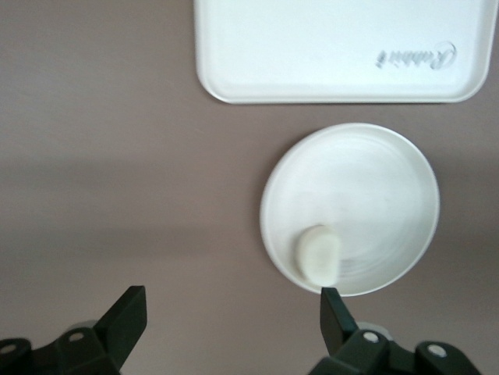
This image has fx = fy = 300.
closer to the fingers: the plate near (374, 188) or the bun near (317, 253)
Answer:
the bun
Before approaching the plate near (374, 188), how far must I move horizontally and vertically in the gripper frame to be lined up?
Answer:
15.1 cm to the right and 4.9 cm up
